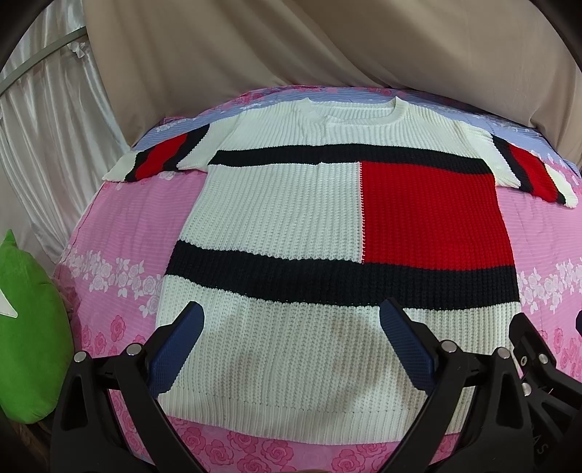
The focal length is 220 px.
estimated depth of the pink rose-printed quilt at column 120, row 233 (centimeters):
31
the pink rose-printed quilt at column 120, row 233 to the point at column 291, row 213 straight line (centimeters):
30
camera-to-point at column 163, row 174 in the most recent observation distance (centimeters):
37
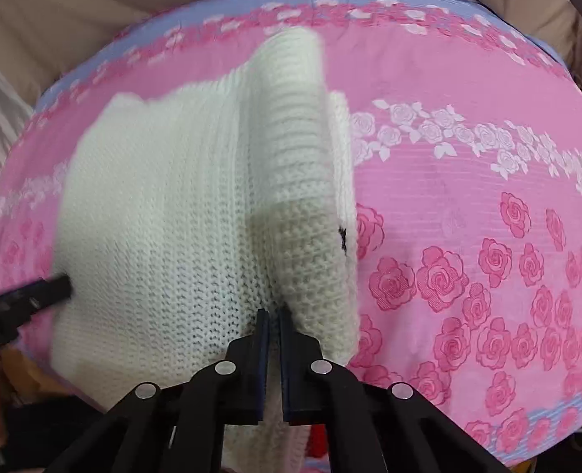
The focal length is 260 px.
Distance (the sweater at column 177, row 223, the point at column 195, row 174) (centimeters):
3
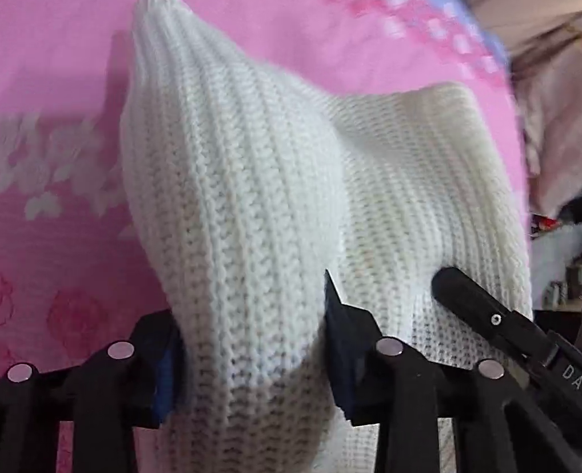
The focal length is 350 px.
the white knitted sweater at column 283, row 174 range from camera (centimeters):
10
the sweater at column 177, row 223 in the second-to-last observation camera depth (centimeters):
12
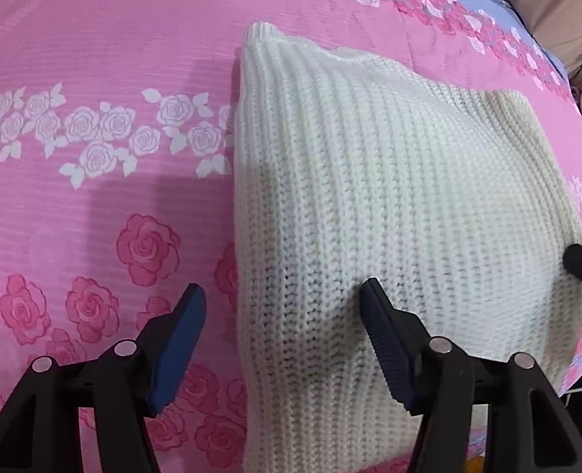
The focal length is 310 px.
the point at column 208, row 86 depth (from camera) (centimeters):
18
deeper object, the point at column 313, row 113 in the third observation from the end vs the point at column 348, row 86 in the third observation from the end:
point at column 348, row 86 in the third observation from the end
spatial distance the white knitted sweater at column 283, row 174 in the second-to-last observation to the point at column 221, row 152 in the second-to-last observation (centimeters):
2
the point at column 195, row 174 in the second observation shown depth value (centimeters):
13
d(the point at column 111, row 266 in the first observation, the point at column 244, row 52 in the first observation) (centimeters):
57
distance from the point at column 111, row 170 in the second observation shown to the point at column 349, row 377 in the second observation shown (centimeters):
18
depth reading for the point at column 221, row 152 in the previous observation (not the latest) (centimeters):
10
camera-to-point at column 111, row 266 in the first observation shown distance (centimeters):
27
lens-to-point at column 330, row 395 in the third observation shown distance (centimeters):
10
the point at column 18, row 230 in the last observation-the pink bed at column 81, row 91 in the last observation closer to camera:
point at column 18, row 230 in the last observation
